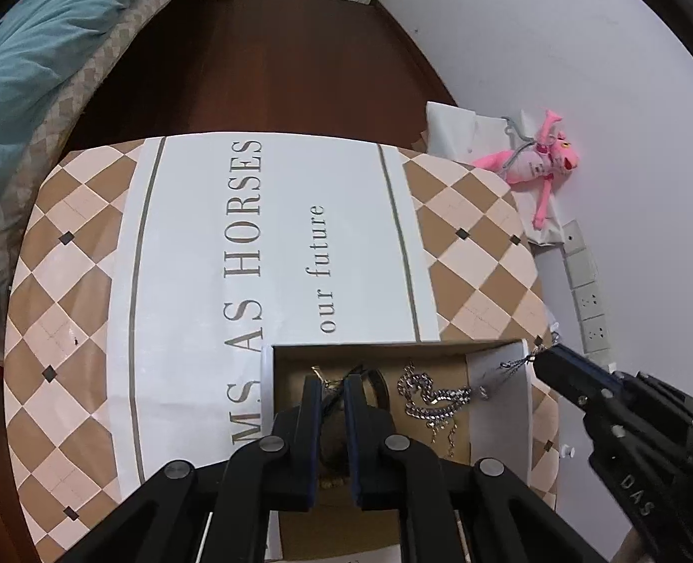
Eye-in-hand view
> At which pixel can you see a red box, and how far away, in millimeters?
not in view
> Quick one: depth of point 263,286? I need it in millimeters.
225mm
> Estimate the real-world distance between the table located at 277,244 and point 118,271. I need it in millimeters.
135mm
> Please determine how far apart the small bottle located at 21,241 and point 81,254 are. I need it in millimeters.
no small bottle visible
